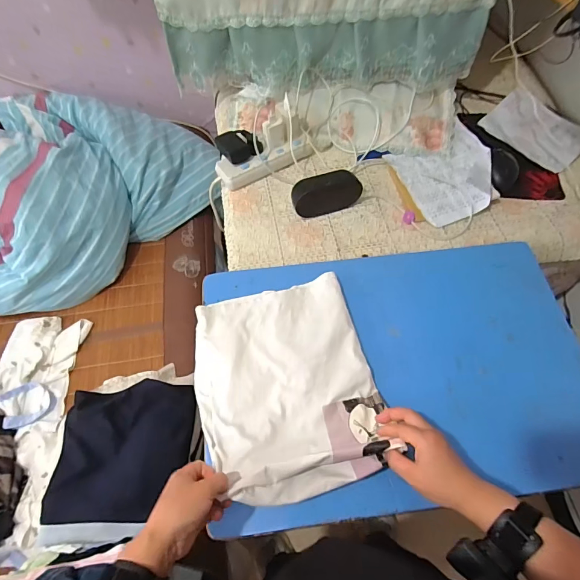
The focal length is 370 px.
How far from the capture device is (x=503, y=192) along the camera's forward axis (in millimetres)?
747

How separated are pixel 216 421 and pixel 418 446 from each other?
0.272 meters

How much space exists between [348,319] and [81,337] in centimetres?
75.2

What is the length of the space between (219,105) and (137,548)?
89.4 cm

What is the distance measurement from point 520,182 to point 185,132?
96.4 centimetres

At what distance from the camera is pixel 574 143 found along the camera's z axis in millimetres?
838

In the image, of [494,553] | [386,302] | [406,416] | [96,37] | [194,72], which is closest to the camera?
[494,553]

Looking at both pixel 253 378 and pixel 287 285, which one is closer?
pixel 253 378

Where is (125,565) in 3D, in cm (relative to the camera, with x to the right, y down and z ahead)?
(-14.6, 24.5, 33.3)

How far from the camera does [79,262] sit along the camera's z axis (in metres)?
0.959

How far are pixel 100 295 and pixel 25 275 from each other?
19.0 centimetres

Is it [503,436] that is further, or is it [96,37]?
[96,37]

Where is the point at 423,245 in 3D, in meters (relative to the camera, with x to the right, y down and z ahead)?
(0.257, -0.087, 0.720)

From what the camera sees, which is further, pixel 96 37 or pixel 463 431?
pixel 96 37

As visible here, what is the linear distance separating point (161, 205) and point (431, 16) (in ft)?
2.617

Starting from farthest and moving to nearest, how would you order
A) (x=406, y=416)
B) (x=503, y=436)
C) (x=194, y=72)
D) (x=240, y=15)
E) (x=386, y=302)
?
(x=194, y=72) → (x=240, y=15) → (x=386, y=302) → (x=503, y=436) → (x=406, y=416)

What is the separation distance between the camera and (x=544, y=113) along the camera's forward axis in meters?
0.889

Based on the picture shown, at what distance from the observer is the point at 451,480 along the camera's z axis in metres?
0.401

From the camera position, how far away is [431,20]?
72.6 cm

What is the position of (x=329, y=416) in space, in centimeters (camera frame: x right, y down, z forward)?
(5.6, 17.9, 52.9)

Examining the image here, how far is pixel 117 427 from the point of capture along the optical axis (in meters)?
0.688

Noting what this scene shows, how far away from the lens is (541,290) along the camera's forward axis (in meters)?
0.633

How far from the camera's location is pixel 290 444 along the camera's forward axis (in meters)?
0.502
